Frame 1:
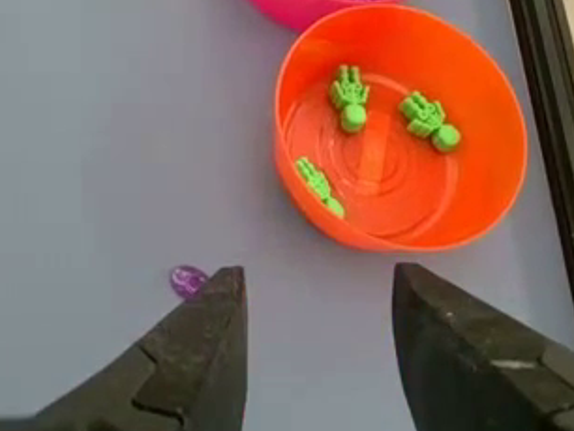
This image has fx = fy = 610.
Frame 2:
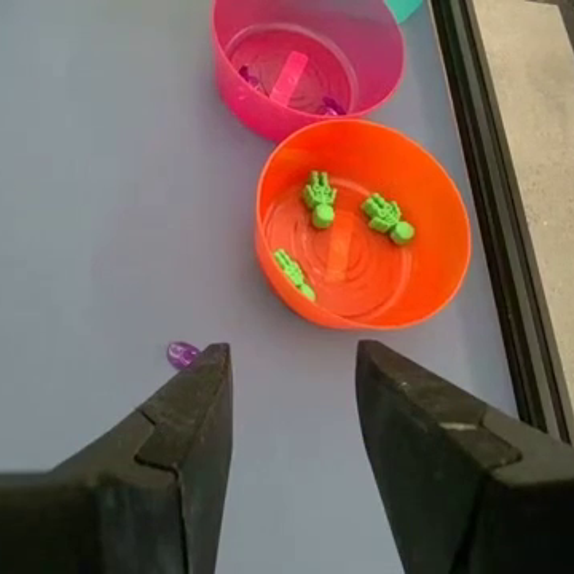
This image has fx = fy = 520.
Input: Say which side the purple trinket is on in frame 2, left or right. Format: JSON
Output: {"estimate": "left"}
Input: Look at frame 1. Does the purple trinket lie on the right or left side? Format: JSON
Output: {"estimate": "left"}
